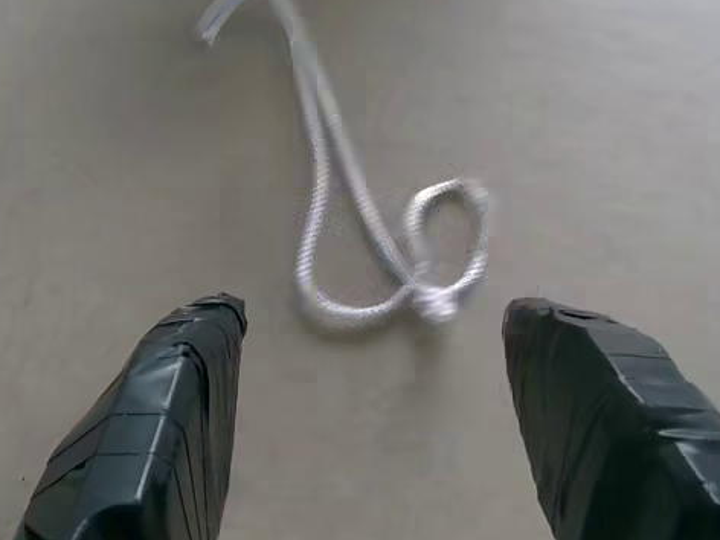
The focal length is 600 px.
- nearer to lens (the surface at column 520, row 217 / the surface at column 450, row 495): the surface at column 450, row 495
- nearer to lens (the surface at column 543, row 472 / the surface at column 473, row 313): the surface at column 543, row 472
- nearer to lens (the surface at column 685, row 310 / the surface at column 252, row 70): the surface at column 685, row 310
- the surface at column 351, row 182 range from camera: 163 mm
